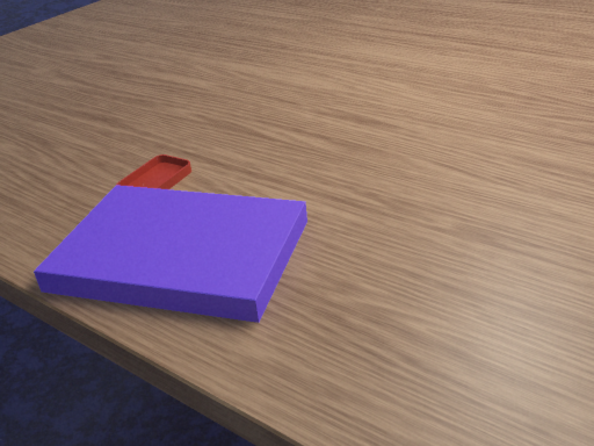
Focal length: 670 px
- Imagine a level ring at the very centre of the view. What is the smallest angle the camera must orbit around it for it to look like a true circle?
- 56°
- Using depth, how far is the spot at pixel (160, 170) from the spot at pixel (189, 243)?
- 18.9 centimeters
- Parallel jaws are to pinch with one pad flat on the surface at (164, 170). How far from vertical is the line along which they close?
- 1°
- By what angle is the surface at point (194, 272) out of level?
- 0°
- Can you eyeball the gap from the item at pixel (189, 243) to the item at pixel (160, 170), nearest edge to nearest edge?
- 0.7 centimeters
